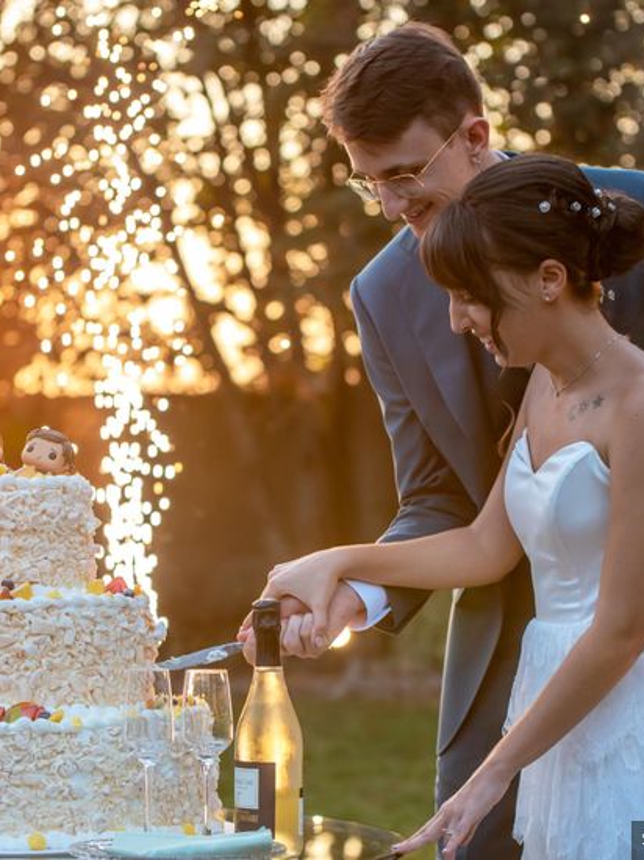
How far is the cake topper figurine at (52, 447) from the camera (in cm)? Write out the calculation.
Edges: (20, 452), (77, 452)
Actual size ≈ 15.2 cm
Size in pixels = 77 − 20 = 57 px
Focal length ≈ 1770 px
Distance = focal length × actual size ÷ size in pixels = 1770 × 15.2 ÷ 57 = 472.0 cm
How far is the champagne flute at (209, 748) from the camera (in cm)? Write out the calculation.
Edges: (207, 669), (207, 832)
Actual size ≈ 34.9 cm
Size in pixels = 832 − 669 = 163 px
Distance = focal length × actual size ÷ size in pixels = 1770 × 34.9 ÷ 163 = 379.0 cm
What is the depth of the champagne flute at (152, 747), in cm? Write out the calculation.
Edges: (149, 664), (149, 829)
Actual size ≈ 35.9 cm
Size in pixels = 829 − 664 = 165 px
Distance = focal length × actual size ÷ size in pixels = 1770 × 35.9 ÷ 165 = 385.1 cm
